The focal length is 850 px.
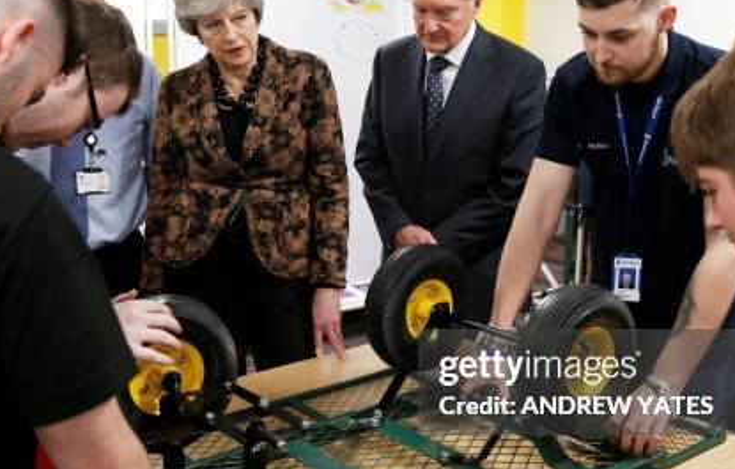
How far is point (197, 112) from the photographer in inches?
92.7

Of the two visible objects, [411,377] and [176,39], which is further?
[176,39]

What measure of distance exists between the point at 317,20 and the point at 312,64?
2.73m

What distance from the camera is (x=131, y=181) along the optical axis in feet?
8.46

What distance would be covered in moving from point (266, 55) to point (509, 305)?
0.98 metres

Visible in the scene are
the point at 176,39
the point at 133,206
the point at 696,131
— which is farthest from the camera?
the point at 176,39

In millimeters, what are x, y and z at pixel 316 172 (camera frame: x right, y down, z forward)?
(-150, -180, 2473)

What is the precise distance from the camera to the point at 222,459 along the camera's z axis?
169 cm

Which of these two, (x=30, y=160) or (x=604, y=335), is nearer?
(x=604, y=335)

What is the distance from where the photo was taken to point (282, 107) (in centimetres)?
238

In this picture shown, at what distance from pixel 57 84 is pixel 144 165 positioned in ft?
3.61

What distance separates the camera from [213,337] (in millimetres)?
1614

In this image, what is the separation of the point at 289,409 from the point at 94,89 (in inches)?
33.0

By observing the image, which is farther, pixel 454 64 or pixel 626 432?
pixel 454 64

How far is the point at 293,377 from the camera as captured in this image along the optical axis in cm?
216

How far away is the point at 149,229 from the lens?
2.39 meters

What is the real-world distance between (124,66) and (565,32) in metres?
5.29

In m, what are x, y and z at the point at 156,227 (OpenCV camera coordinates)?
(-0.60, -0.02, 2.39)

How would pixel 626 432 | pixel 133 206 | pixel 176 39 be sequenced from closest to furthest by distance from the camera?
pixel 626 432 < pixel 133 206 < pixel 176 39

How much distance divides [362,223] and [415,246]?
11.3 feet

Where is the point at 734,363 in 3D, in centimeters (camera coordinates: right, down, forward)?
(87, 31, 205)

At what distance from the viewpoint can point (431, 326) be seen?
1.93 meters

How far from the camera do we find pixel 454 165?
279 cm
